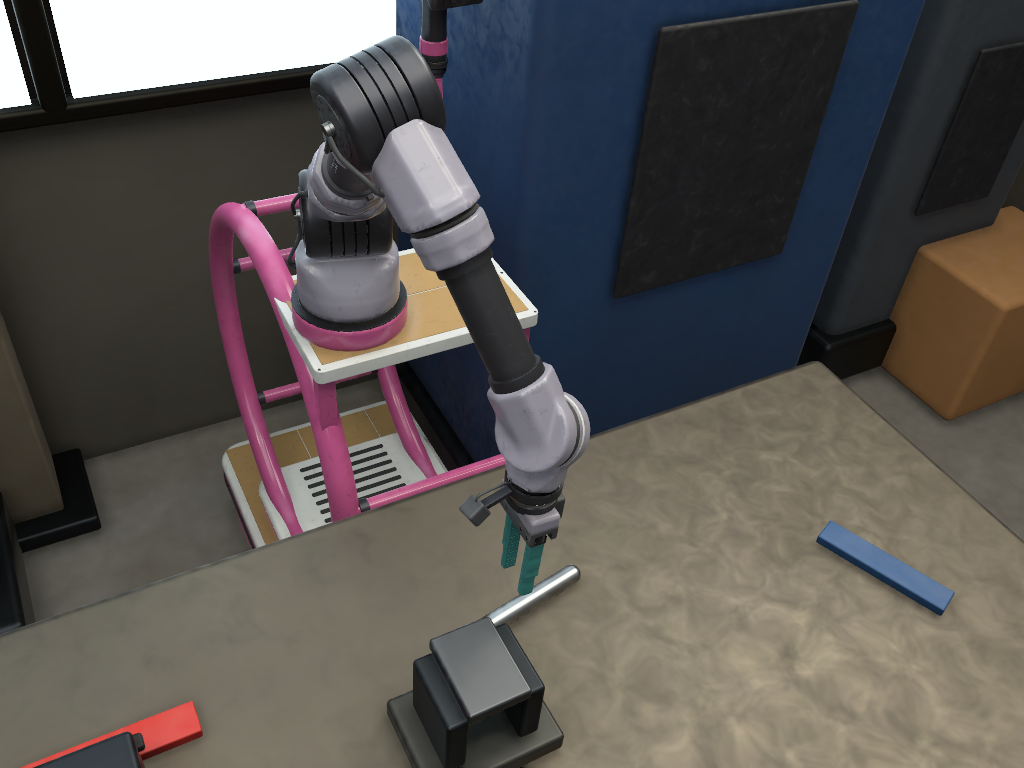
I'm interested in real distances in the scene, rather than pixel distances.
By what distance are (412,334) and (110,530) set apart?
1.331 metres

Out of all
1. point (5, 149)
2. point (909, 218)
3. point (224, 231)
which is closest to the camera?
point (224, 231)

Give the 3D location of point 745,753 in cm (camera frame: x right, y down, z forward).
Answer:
(29.3, 46.3, 119.9)

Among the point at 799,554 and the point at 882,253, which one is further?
the point at 882,253

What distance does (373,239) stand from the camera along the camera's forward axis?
1.355 meters

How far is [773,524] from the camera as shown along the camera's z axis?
1.488 m

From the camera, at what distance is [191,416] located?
2.655 meters

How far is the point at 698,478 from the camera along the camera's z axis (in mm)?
1550

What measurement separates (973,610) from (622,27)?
1.096 meters

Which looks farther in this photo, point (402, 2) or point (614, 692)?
point (402, 2)

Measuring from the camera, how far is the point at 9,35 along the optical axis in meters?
1.821

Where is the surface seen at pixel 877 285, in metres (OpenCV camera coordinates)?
(1.096, -0.295, 2.867)

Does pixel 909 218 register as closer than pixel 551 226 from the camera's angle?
No

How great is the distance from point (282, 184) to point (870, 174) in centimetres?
156.9

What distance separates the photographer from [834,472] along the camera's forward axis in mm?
1583

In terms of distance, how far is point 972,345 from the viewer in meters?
2.769

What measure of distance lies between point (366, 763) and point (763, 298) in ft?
5.238

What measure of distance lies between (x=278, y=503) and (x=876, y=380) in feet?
6.398

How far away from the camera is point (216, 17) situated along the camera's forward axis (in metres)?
1.982

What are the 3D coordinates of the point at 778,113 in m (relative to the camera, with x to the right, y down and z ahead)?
(0.544, -0.552, 1.950)

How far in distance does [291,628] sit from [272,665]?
5.9 centimetres

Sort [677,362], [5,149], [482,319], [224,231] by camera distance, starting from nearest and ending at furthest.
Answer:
[482,319]
[224,231]
[5,149]
[677,362]

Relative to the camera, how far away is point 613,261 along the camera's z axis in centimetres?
202.0
